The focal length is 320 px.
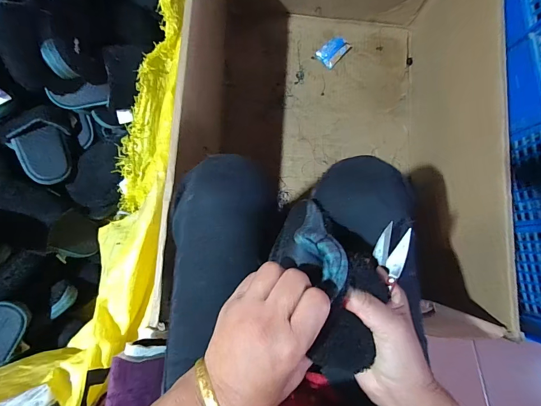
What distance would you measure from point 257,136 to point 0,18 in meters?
0.481

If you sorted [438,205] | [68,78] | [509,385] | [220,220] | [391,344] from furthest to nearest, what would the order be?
1. [509,385]
2. [438,205]
3. [68,78]
4. [220,220]
5. [391,344]

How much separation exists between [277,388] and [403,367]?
101 mm

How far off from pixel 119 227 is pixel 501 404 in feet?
6.292

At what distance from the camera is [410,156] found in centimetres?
75.7

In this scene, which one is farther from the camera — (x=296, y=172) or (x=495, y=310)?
(x=296, y=172)

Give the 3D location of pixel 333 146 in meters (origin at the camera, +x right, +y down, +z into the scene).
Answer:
(0.151, -0.136, 0.769)

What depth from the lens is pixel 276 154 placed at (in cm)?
76.7

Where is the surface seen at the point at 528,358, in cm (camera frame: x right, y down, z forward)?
(113.2, 67.9, 141.4)

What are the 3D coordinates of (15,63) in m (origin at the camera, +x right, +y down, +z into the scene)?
(-0.374, -0.205, 0.473)

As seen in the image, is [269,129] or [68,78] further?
[269,129]

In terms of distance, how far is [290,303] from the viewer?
0.754 ft

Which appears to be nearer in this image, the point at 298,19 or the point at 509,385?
the point at 298,19

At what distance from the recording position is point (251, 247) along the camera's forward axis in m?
0.341

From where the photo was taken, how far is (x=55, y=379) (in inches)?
18.10

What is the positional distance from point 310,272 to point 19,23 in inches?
20.90

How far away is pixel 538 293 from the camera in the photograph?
53.5cm

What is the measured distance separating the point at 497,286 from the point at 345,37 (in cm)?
65.2

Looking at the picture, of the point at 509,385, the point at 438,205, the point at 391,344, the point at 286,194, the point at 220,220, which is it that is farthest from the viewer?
the point at 509,385

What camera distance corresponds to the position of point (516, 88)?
53.6 centimetres

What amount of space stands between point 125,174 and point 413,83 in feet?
2.259

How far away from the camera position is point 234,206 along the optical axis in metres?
0.338

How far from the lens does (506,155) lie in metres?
0.470
